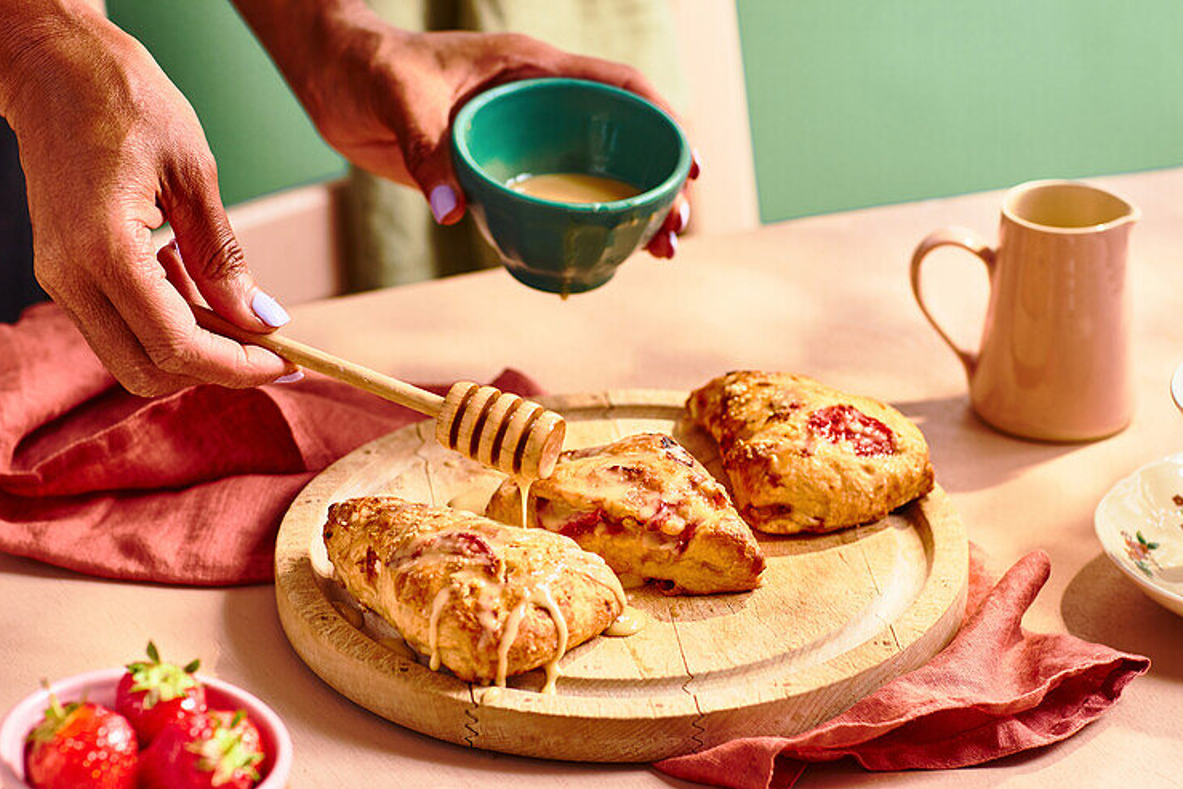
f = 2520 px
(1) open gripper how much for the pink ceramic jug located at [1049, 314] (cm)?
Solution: 8.7
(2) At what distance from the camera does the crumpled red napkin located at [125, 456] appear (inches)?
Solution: 40.5
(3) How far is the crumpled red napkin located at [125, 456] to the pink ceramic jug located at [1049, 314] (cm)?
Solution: 38.8
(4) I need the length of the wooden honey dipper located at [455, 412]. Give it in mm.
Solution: 148
